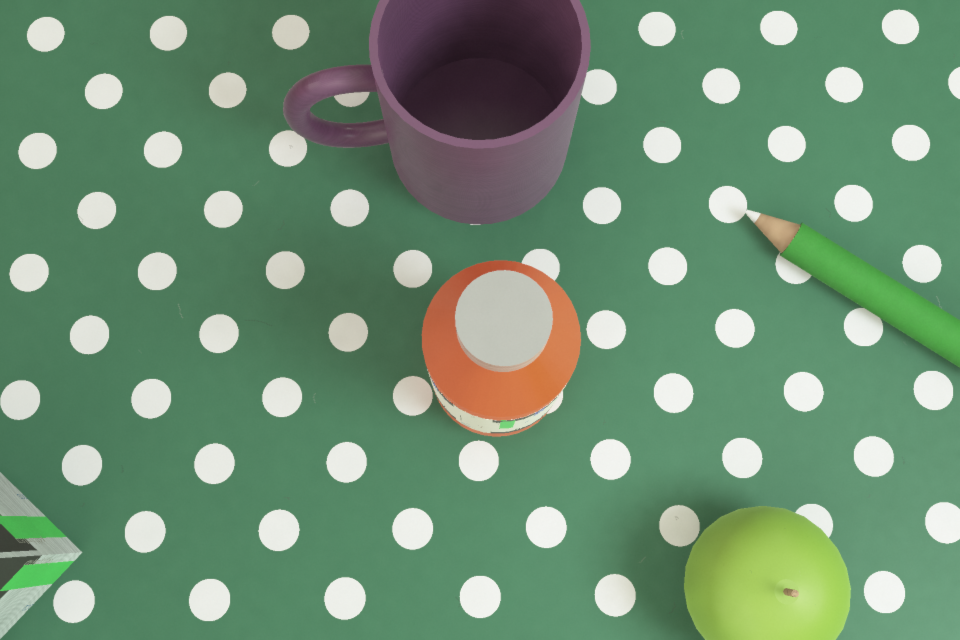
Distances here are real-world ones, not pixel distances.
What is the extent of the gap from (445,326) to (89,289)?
0.18 meters

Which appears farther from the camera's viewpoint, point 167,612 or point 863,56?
point 863,56

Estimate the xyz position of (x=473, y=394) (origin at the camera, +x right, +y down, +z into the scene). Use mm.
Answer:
(-2, 24, 353)

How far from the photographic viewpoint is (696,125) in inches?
18.24

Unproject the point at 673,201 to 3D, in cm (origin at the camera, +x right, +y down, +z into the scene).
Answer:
(8.2, -5.0, 45.7)

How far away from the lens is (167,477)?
434 millimetres

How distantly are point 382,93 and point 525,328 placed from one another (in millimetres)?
100

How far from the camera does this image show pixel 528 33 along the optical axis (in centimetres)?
42.8

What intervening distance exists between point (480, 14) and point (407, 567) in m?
0.22

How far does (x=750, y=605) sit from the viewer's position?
37.4 centimetres

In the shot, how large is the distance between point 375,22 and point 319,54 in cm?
10.4

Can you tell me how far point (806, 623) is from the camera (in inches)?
14.68

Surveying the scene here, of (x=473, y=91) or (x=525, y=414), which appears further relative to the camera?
(x=473, y=91)

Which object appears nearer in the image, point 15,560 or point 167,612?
point 15,560

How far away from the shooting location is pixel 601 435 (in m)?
0.44

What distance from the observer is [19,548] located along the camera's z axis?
376mm

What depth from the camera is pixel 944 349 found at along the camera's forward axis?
0.43 meters
